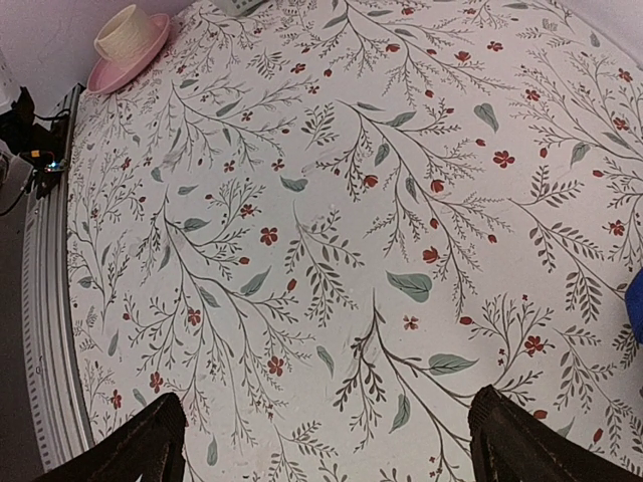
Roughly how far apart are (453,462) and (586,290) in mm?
147

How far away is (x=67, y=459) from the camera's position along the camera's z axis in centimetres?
26.2

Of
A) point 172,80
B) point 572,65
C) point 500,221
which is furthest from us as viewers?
point 172,80

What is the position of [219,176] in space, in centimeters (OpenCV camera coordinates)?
(-10.2, -6.1, 32.2)

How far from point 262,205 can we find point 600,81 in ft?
1.147

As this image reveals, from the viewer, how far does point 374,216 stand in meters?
0.257

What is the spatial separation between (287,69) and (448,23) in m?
0.189

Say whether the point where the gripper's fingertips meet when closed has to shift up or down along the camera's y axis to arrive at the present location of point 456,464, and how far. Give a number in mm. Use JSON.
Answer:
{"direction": "down", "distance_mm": 94}

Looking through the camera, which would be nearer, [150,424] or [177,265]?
[150,424]

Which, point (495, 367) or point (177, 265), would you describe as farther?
point (177, 265)

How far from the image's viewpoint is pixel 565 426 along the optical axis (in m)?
0.163

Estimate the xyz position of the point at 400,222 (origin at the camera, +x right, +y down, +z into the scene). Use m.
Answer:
(0.057, -0.012, 0.249)

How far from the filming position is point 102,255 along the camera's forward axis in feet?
1.122

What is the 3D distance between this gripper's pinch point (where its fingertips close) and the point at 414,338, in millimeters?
138

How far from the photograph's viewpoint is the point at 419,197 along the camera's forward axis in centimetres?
25.1

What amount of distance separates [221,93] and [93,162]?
0.765 feet

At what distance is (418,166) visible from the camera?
26.0cm

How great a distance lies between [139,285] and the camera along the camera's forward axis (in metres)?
0.308

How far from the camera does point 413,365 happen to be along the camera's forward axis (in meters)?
0.211

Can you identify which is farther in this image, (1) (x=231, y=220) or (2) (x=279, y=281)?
(1) (x=231, y=220)

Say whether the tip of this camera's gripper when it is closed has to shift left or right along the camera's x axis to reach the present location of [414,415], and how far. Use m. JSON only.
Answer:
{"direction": "right", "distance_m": 0.058}

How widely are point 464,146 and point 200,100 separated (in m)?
0.309

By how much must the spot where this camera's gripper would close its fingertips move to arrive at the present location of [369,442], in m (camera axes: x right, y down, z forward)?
(0.029, 0.084, 0.107)

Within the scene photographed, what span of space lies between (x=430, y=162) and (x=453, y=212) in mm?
47

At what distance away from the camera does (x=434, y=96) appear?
28.0cm

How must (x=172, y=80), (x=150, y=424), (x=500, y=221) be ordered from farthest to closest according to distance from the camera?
(x=172, y=80) → (x=500, y=221) → (x=150, y=424)

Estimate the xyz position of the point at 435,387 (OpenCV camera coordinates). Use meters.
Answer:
(0.073, 0.097, 0.202)
